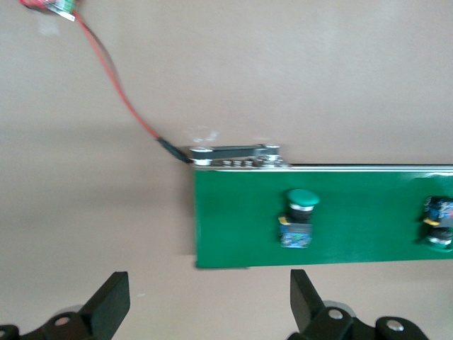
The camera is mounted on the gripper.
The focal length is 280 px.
From the wrist camera, does the green-capped button show up left or right of the gripper?
a) left
b) right
Answer: b
How far ahead along the tool axis is the green-capped button from the TCP?
a) 1 inch
b) 4 inches
c) 2 inches
d) 9 inches
Answer: d
